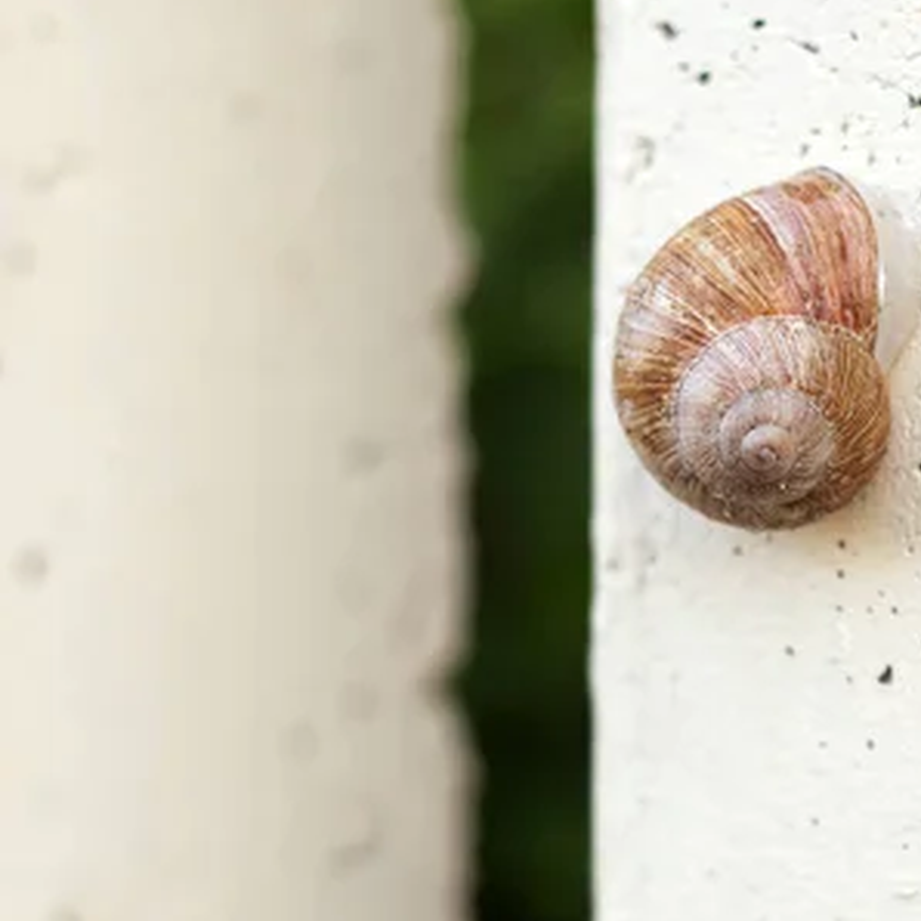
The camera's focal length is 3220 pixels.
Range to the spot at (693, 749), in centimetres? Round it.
35 centimetres
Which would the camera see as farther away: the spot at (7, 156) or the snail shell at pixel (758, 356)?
The spot at (7, 156)
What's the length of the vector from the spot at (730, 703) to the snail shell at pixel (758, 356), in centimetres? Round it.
5 centimetres
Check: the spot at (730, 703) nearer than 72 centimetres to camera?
Yep
